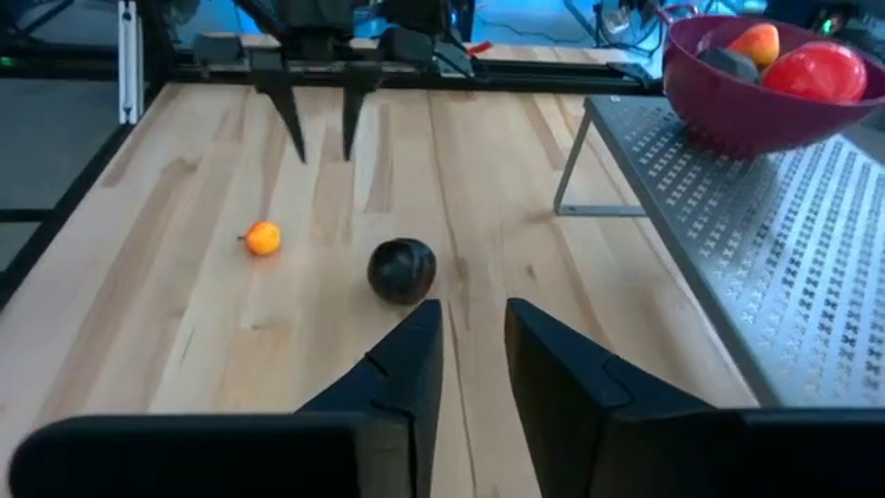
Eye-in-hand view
Nudging the red ball at (x=816, y=69) so it sits nearer the image's vertical centre line means moving it which way, right or left?
=> left
Two claims: the red ball at (x=816, y=69) is to the left of the small orange fruit at (x=263, y=238), or the red ball at (x=816, y=69) is to the right of the small orange fruit at (x=263, y=238), from the camera's view. Which direction appears in the true claim: left or right?
=> right
Which side of the image is free of the small orange fruit at (x=263, y=238), left or right?
=> right
Would the red ball at (x=816, y=69) have a bigger row number than the small orange fruit at (x=263, y=238) in an image array where row 0 is the top?
=> no
